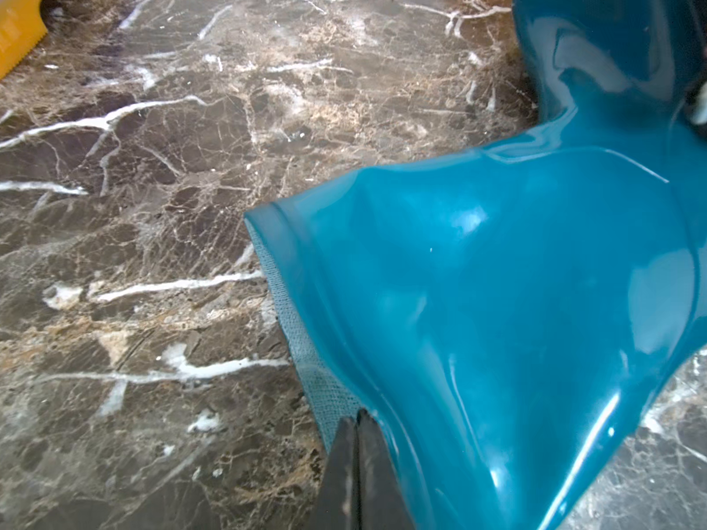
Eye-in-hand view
Estimate how far from the lens pixel [480, 139] is.
A) 93.8 centimetres
B) 200.3 centimetres
C) 44.0 centimetres
D) 20.6 centimetres
D
If you stretched a string from pixel [298, 85] straight to pixel [224, 440], how long would it be?
A) 20.6 centimetres
B) 14.6 centimetres
A
Need to know the nearer one: pixel [224, 440] or pixel [382, 31].
A) pixel [224, 440]
B) pixel [382, 31]
A
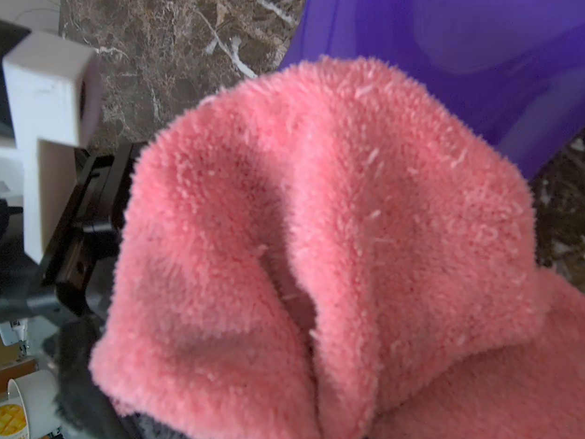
Estimate how far from the lens pixel [366, 127] is.
A) 7.0 centimetres
B) 3.6 centimetres
A
If you stretched a string from pixel [133, 7] straight to pixel [16, 285], how long would it be?
A) 13.3 centimetres
B) 27.8 centimetres
B
Need to know the nearer one: pixel [547, 226] or pixel [162, 103].
A) pixel [547, 226]
B) pixel [162, 103]
A
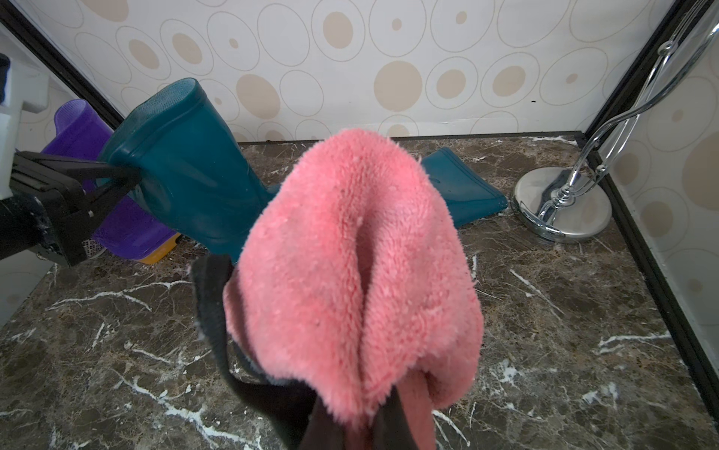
Estimate how far from the lens pixel [390, 236] is.
A) 8.3 centimetres
B) 4.4 centimetres
A
If you stretched a string from pixel [249, 86] straight to pixel [87, 17], how long would it be?
A) 55.5 centimetres
B) 95.8 centimetres
C) 32.1 centimetres
D) 165.4 centimetres
C
Need to know the nearer one: pixel [87, 17] or pixel [123, 189].
A) pixel [87, 17]
B) pixel [123, 189]
B
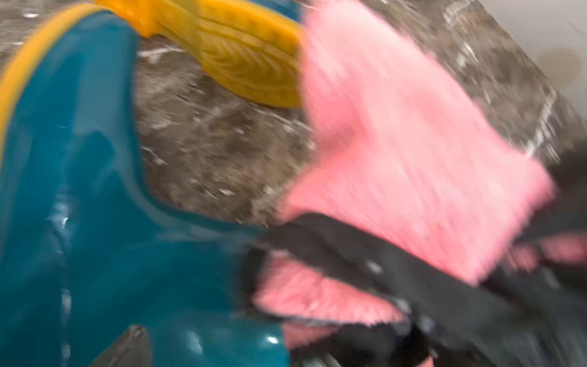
Estimate how far from the lens pixel [38, 114] is.
A) 29.8 centimetres
B) 16.9 centimetres
B
If you stretched a string from pixel [428, 42] straight to pixel [101, 163], how long would it be?
A) 27.0 centimetres
B) 18.6 centimetres
C) 39.1 centimetres
D) 12.8 centimetres
C
Need to know the nearer one: pixel [275, 177] or pixel [101, 163].
A) pixel [101, 163]
B) pixel [275, 177]
A
